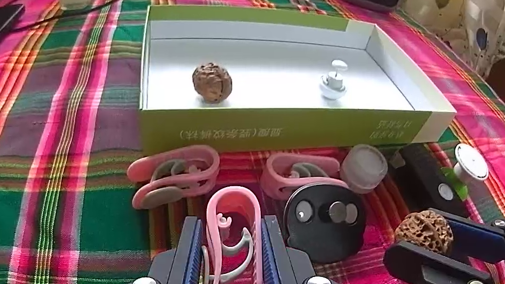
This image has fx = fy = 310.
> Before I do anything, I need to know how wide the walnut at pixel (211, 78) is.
Approx. 29 mm.
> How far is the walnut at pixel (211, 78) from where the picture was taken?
Approx. 200 mm.
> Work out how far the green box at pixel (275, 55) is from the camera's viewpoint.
Approx. 275 mm.
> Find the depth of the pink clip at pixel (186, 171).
Approx. 164 mm.
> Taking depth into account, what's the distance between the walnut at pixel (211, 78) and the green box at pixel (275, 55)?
Approx. 100 mm.
